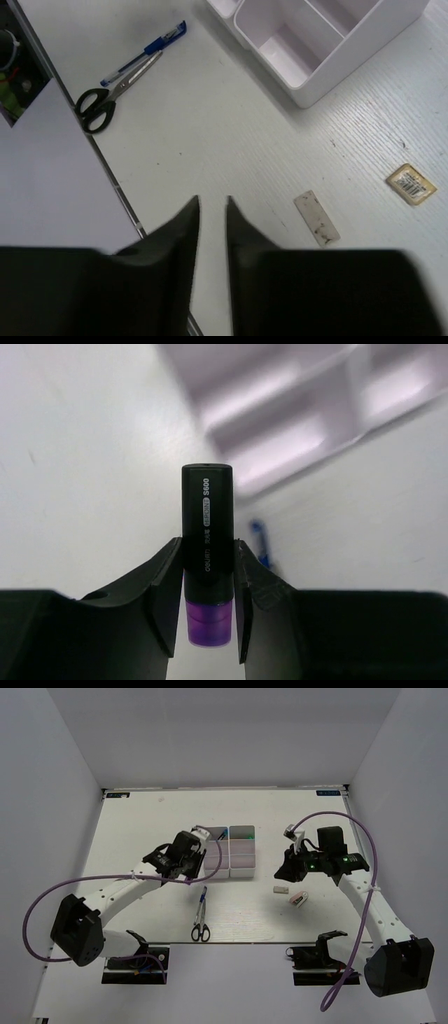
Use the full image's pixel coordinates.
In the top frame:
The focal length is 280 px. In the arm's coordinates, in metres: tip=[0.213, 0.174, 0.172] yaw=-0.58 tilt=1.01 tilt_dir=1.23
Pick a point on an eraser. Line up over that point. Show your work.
Eraser: pixel (316, 217)
Spot straight below the gripper: (272, 198)
Gap right in the picture ~ 0.046 m
Gap up in the picture ~ -0.019 m
Picture right, in the arm's axes = (cos(yaw), sin(yaw)) = (cos(-0.58), sin(-0.58)) = (0.836, -0.548)
Picture up, in the arm's axes = (-sin(yaw), cos(yaw)) = (0.548, 0.836)
Move = gap right * picture right + gap up * picture up = 0.046 * (0.836, -0.548) + (-0.019) * (0.548, 0.836) = (0.028, -0.041) m
Target = tip + move = (0.213, 0.174) + (0.028, -0.041) = (0.241, 0.133) m
Length of the move = sqrt(0.028**2 + (-0.041)**2) = 0.050 m
Lined up to begin with (within 0.02 m)? 0.050 >= 0.02, so no
